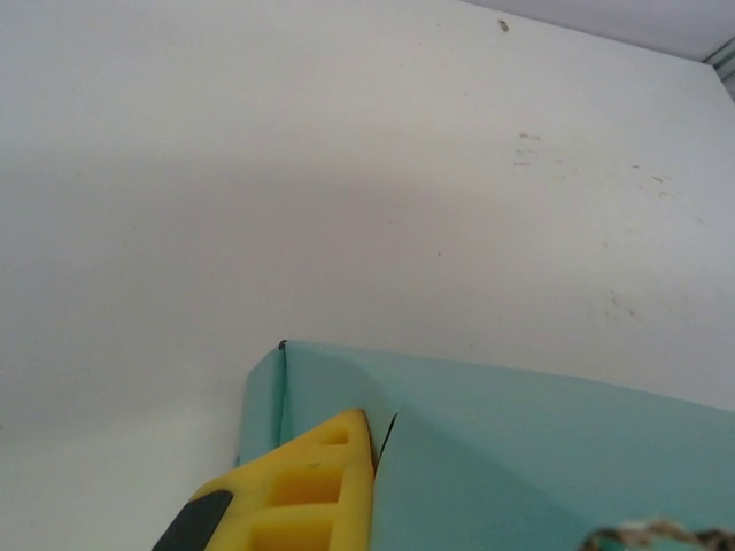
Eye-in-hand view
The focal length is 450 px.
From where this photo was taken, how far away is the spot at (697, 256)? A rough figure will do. The distance between the lens and the spot at (697, 256) is 15 in.
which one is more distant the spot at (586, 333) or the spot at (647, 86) Comparing the spot at (647, 86) and the spot at (586, 333), the more distant object is the spot at (647, 86).
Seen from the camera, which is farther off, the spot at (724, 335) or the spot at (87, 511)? Of the pair the spot at (724, 335) and the spot at (87, 511), the one farther out is the spot at (724, 335).
